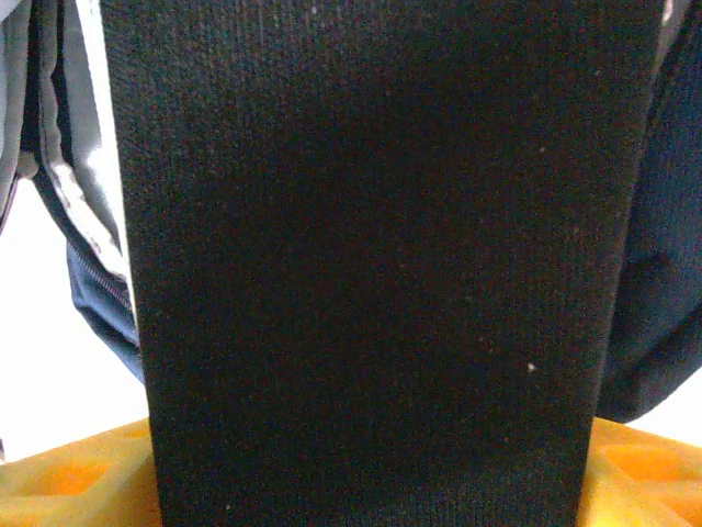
* **Euclidean the black case at (x=373, y=242)–the spot at pixel (x=521, y=414):** 3.2 cm
* **camera distance difference the spot at pixel (x=72, y=190) vs the spot at pixel (x=448, y=242):** 12.3 cm
* **camera range to the black case at (x=373, y=242):** 5.3 cm
* **the spot at pixel (x=521, y=414) distance from lens:** 5.8 cm
* **distance the spot at pixel (x=252, y=329) to the spot at pixel (x=72, y=190):** 16.3 cm
* **Euclidean distance the spot at pixel (x=279, y=322) to the spot at pixel (x=448, y=242):** 2.4 cm
* **est. distance the spot at pixel (x=172, y=320) to the spot at pixel (x=265, y=27):** 3.7 cm
